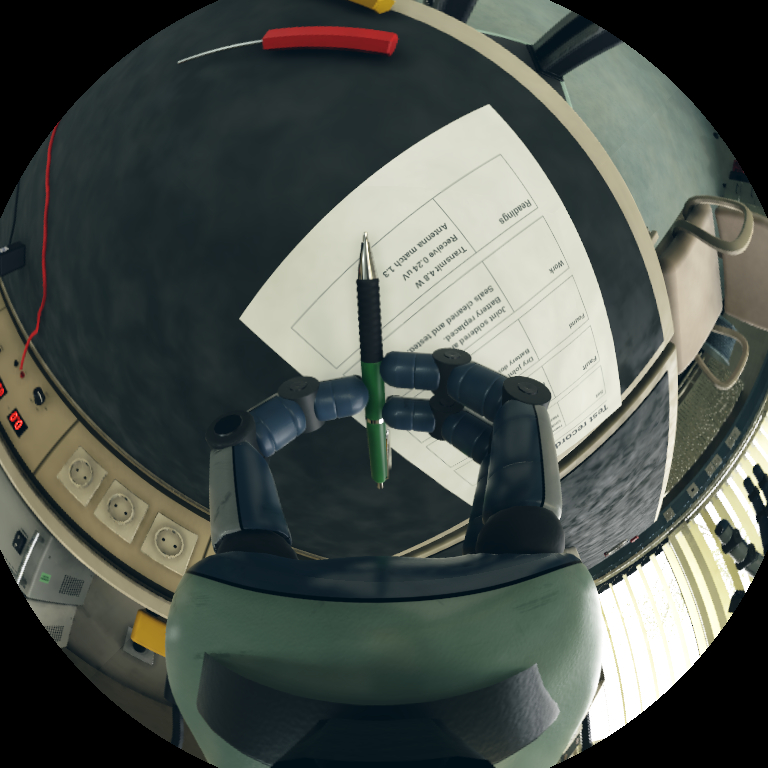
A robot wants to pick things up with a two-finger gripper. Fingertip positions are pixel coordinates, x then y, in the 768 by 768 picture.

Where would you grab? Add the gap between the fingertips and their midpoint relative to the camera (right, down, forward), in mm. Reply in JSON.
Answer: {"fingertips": [[317, 72], [337, 20]], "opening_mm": 59, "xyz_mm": [-33, -201, 42]}

